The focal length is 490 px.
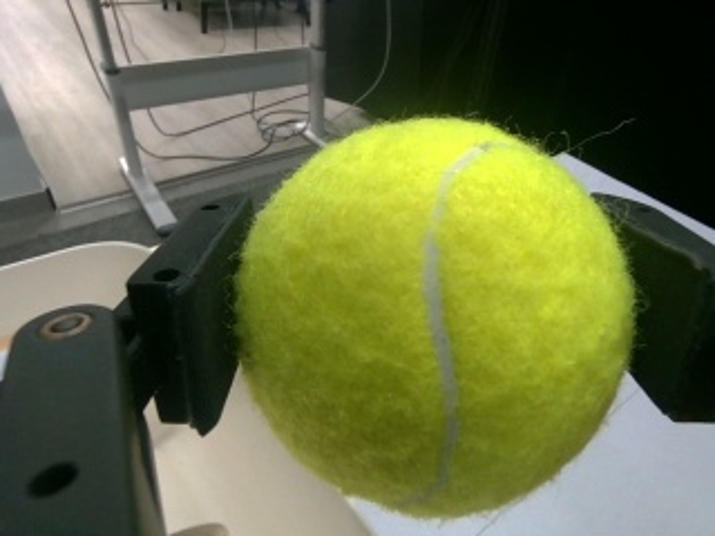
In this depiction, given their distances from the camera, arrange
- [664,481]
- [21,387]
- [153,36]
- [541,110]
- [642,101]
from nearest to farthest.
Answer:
[21,387], [664,481], [642,101], [541,110], [153,36]

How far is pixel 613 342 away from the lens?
75 mm

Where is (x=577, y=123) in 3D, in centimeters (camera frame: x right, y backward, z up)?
(66.6, -141.9, 43.6)

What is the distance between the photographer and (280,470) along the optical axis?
0.208m

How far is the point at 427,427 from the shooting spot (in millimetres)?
71

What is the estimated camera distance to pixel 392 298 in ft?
0.225

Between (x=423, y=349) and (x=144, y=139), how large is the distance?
7.744 feet

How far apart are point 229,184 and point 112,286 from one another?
1.736 m

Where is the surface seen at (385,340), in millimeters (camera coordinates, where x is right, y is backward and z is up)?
(4, -70, -10)

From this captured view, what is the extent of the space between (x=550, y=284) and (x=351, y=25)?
222.4 cm

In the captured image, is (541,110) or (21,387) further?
(541,110)

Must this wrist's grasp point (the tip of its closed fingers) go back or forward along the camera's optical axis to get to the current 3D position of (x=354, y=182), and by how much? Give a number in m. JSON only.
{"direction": "back", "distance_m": 0.033}

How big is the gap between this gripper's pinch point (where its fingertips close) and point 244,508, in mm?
239

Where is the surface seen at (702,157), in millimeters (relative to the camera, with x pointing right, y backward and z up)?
(831, -1107, 267)

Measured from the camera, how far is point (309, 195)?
7.8 cm

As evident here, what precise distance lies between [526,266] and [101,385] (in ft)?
0.192

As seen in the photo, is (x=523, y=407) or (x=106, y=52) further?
(x=106, y=52)

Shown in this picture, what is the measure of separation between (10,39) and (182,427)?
3717 mm

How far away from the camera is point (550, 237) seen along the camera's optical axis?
70mm

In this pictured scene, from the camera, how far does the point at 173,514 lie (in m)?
0.288

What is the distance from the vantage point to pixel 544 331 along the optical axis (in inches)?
2.67

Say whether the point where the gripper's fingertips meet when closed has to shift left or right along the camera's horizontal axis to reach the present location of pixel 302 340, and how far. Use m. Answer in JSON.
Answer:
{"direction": "left", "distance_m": 0.020}

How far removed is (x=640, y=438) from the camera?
1.128ft

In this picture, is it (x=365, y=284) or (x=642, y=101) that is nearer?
(x=365, y=284)

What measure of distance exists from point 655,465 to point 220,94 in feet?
6.252

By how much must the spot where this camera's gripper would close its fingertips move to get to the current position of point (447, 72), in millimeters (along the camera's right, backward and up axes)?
(326, -1671, 721)

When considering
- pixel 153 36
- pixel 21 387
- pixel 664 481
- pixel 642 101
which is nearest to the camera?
pixel 21 387
